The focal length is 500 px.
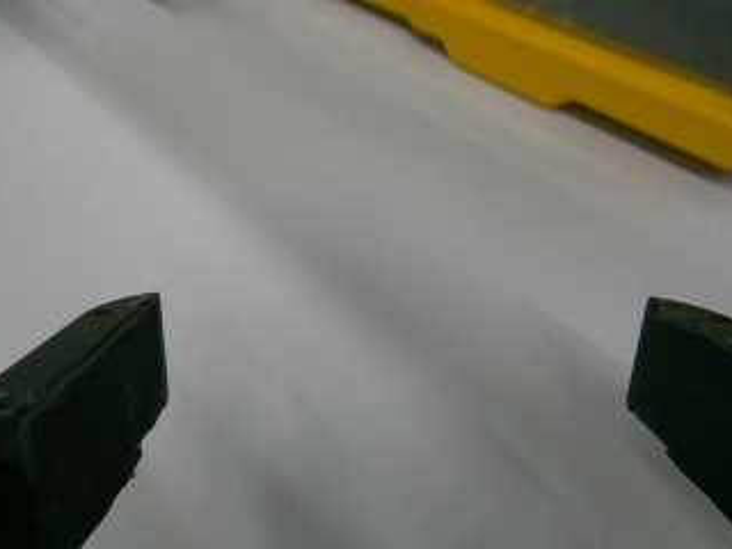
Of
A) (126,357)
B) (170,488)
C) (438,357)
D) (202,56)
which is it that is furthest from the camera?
(202,56)

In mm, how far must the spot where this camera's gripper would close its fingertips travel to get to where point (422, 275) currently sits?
43

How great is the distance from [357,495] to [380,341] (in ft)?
0.134

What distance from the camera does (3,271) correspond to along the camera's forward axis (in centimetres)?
15.2

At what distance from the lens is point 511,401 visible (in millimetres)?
129

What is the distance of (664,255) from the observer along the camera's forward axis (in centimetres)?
16.0

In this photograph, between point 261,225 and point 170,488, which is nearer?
point 170,488

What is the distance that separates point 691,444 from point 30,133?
9.25 inches

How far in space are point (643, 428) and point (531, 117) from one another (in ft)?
0.421

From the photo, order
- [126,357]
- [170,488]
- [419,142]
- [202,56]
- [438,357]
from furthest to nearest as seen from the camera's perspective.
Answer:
[202,56] → [419,142] → [438,357] → [170,488] → [126,357]

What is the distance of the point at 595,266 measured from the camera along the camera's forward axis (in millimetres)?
156

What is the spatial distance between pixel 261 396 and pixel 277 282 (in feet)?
0.121

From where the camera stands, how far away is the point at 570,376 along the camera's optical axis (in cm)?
13.3

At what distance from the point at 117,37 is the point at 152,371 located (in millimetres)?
226

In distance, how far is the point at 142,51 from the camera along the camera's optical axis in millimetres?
233

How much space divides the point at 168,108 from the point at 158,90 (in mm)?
16

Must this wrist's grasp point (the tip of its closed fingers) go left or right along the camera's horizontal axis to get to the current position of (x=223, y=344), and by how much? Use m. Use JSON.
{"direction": "left", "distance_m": 0.044}

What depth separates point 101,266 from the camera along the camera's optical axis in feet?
0.505

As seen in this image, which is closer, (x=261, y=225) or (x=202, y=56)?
(x=261, y=225)

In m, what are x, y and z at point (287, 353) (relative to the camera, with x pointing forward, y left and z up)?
(0.136, 0.022, -0.022)

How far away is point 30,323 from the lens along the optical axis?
0.141 meters

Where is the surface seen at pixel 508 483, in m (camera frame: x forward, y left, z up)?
(0.116, -0.033, -0.049)

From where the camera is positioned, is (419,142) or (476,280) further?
(419,142)

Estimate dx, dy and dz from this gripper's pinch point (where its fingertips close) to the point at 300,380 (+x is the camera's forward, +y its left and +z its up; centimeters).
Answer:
(1.9, 2.2, -2.2)

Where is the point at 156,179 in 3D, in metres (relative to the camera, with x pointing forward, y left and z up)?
(0.178, 0.077, 0.035)

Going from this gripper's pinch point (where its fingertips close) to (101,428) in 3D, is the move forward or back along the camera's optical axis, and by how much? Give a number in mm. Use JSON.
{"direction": "back", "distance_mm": 45}

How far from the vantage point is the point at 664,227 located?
167 mm
